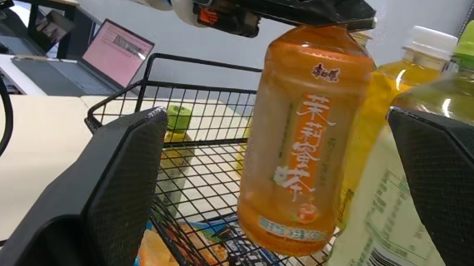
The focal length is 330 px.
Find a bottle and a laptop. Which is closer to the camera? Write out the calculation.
Bottle: at (315, 79), depth ~ 15.6 cm
Laptop: at (112, 41), depth ~ 107.2 cm
Compare the depths: 15.6 < 107.2
Closer to the camera: bottle
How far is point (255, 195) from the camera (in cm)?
18.1
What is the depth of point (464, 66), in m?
0.147
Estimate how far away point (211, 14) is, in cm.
20.9
